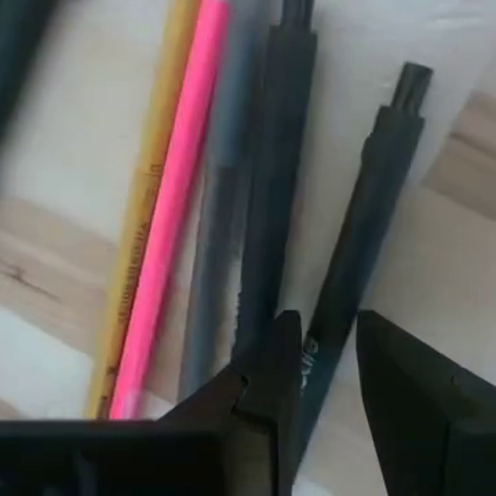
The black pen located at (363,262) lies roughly 0.018 metres from the fingertips.
